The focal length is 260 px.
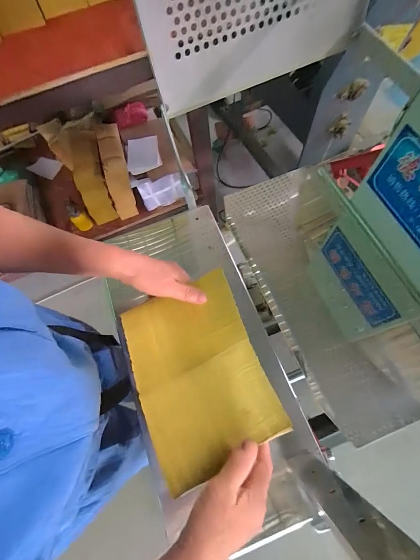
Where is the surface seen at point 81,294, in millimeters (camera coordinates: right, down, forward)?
(-625, 73, 1284)

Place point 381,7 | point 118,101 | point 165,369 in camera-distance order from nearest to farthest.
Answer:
1. point 165,369
2. point 381,7
3. point 118,101

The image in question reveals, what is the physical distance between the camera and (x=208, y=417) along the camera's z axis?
0.327 meters

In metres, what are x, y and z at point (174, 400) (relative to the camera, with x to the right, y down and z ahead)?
(-0.045, 0.153, 0.337)

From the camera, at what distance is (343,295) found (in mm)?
725

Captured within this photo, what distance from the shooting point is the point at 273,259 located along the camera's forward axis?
1125 millimetres

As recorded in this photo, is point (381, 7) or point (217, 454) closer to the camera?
point (217, 454)

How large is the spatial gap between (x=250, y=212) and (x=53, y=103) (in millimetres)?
680

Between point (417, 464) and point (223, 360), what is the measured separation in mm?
1345

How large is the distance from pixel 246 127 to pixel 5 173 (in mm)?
1238

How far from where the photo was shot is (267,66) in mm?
596

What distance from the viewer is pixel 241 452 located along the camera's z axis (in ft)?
0.957

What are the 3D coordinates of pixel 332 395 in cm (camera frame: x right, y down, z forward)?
(31.3, 29.5, 67.2)

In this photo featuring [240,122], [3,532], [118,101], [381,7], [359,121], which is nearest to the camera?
[3,532]

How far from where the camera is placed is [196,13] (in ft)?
1.557

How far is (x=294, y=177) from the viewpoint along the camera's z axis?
3.078ft

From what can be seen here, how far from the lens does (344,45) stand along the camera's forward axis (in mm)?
606

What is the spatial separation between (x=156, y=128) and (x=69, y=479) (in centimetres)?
105.9

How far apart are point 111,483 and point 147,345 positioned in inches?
11.79

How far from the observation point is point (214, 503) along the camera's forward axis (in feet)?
0.866

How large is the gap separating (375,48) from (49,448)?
4.153ft

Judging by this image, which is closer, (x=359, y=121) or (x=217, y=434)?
(x=217, y=434)
